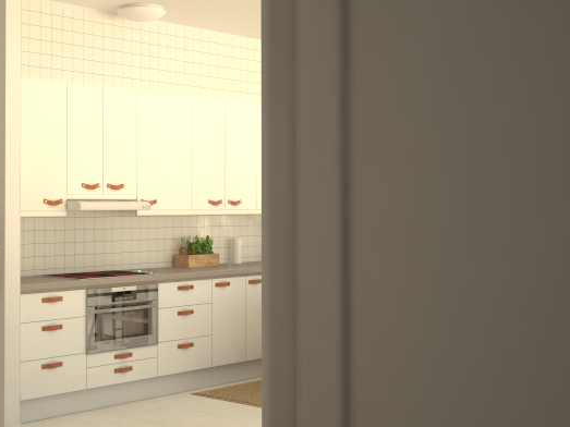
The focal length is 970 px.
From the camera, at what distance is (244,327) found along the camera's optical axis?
7962mm

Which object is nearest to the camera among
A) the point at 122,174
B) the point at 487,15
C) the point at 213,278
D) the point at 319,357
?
the point at 487,15

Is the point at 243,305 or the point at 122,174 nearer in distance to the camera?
the point at 122,174

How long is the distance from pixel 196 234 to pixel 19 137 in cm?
249

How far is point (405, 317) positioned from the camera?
1.11m

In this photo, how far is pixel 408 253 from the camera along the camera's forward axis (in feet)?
3.64

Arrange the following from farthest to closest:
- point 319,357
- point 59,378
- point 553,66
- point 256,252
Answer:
point 256,252, point 59,378, point 319,357, point 553,66

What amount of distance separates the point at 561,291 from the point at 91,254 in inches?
264

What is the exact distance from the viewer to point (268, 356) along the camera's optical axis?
4.50 ft

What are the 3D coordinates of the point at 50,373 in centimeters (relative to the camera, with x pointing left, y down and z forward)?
(157, 108, 641)

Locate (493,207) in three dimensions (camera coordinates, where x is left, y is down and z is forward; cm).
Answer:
(-21, -1, 99)

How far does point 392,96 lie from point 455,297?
0.25 meters

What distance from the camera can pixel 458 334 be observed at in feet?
3.41

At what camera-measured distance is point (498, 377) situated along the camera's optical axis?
986 mm

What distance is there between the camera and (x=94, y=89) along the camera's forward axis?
6.97 m

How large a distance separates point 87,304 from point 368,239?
5.69 metres

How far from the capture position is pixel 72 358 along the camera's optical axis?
655 cm

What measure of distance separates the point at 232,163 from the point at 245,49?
3.31ft

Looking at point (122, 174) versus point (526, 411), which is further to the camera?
point (122, 174)

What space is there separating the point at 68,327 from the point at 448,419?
574 centimetres

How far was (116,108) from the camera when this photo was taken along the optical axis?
7139 mm

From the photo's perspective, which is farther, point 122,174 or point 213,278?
point 213,278

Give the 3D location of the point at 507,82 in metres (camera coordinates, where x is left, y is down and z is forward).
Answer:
(-0.22, -0.13, 0.97)
